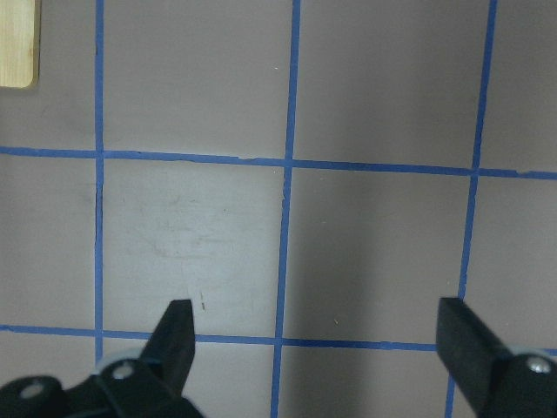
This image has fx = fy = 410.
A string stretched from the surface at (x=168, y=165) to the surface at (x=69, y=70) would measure 16.4cm.
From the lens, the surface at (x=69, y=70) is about 49.6cm away.
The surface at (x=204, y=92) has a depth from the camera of 50.1cm.
